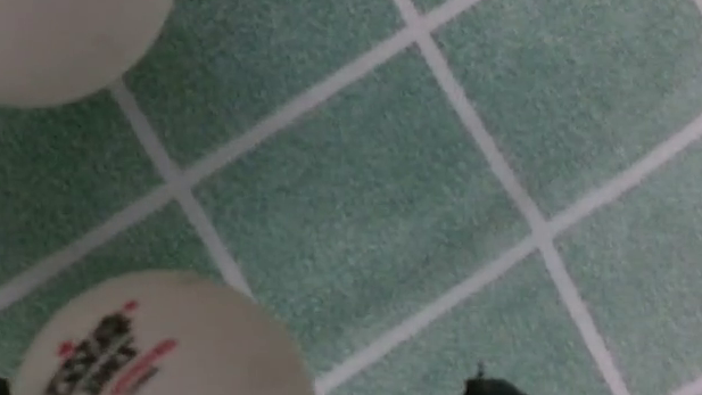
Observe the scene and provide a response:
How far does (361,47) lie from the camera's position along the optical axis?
0.17m

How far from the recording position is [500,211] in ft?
0.58

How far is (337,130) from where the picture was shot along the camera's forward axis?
0.16 metres

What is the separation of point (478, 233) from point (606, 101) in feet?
0.11

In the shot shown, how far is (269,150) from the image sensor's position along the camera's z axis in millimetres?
159

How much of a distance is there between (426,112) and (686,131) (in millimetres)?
51

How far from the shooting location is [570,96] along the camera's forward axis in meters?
0.18

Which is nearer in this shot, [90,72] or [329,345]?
[90,72]

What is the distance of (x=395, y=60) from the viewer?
6.63 inches

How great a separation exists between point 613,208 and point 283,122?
62mm

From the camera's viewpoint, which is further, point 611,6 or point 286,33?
point 611,6

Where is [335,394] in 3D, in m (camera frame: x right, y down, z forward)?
(-0.003, 0.031, 0.164)

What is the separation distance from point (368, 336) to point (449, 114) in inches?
1.53

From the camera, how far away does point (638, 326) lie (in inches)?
7.36

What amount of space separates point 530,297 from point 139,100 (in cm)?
7.4

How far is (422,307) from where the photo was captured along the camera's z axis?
0.17m

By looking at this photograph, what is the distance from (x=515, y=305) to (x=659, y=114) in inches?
1.70

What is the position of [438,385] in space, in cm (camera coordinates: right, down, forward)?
(1.4, 3.1, 17.1)

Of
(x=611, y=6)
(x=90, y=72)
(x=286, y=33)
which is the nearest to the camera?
(x=90, y=72)

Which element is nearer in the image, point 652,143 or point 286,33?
point 286,33

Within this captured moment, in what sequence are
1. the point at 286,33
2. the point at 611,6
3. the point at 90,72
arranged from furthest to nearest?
the point at 611,6
the point at 286,33
the point at 90,72

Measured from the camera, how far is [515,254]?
17.7 cm

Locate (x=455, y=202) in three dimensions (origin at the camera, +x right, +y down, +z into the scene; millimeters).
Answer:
(17, 1, 173)
